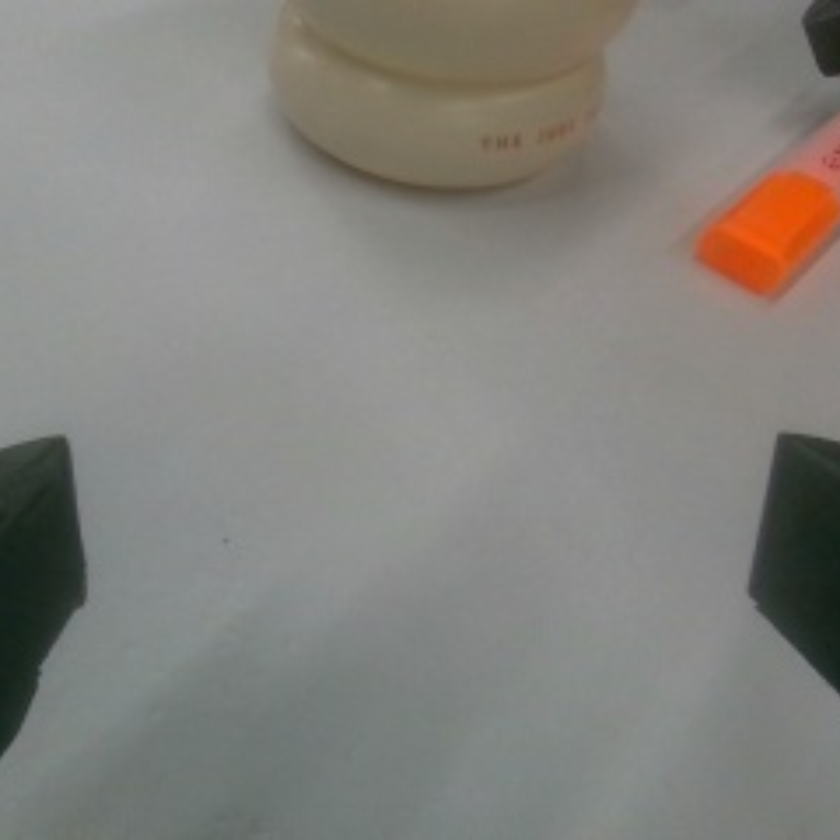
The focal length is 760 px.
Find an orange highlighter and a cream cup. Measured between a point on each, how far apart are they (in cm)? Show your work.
Orange highlighter: pixel (813, 197), depth ~ 21.1 cm
Cream cup: pixel (442, 89), depth ~ 19.3 cm
Difference across the image ~ 10.8 cm
Depth difference = 21.1 - 19.3 = 1.8 cm
Distance = sqrt(difference across the image**2 + depth difference**2) = sqrt(10.8**2 + 1.8**2) = 10.9 cm
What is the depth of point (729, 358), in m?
0.191
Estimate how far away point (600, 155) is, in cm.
24.2
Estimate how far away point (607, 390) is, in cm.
18.1
